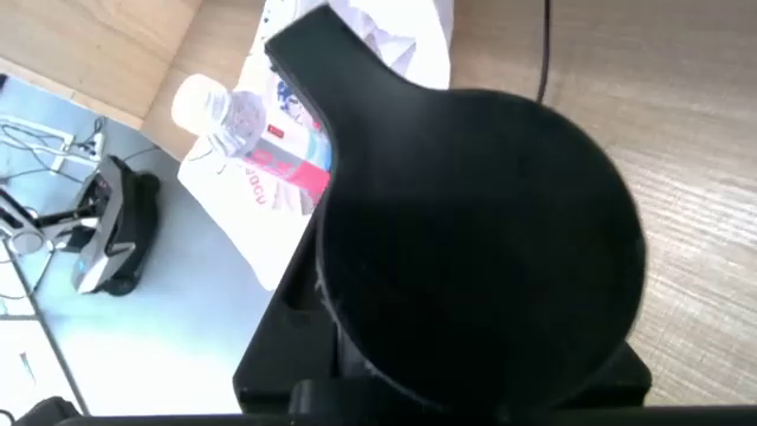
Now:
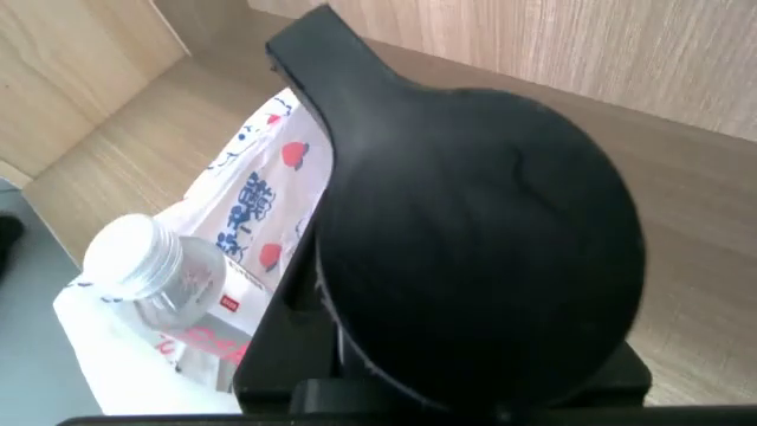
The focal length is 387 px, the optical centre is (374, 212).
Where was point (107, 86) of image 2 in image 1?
[165, 25]
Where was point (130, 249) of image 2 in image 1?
[196, 96]
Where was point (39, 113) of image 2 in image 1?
[127, 63]
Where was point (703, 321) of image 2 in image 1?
[718, 59]
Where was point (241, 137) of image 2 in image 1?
[267, 20]
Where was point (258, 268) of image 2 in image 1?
[314, 130]
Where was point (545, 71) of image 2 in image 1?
out of view
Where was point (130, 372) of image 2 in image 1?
[240, 211]
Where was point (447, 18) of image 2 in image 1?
out of view
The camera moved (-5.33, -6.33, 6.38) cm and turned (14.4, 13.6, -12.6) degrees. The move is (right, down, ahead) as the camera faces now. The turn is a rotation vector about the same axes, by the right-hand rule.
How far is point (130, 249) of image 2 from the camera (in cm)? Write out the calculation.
Match in image 1: (196, 96)
Lens distortion: small
With the camera's turn undone = (196, 96) rotated by (-14.4, -13.6, 12.6) degrees = (108, 138)
Shift in y = 138 - 249 = -111 px
Pixels from centre = 138 - 212 = -74 px
Depth = (focal length * move down - pixels from centre * move ahead) / shift = (387 * (-6.33) - (-74) * 6.38) / (-111) = (-2449.71 - (-472.12)) / (-111) = -1977.59 / (-111) = 17.8 cm
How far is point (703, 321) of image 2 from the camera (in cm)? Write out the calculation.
Match in image 1: (718, 59)
Lens distortion: small
With the camera's turn undone = (718, 59) rotated by (-14.4, -13.6, 12.6) degrees = (581, 231)
Shift in x = 581 - 703 = -122 px
Pixels from centre = 581 - 374 = 207 px
Depth = (focal length * move right - pixels from centre * move ahead) / shift = (387 * (-5.33) - 207 * 6.38) / (-122) = (-2062.71 - 1320.66) / (-122) = -3383.37 / (-122) = 27.7 cm
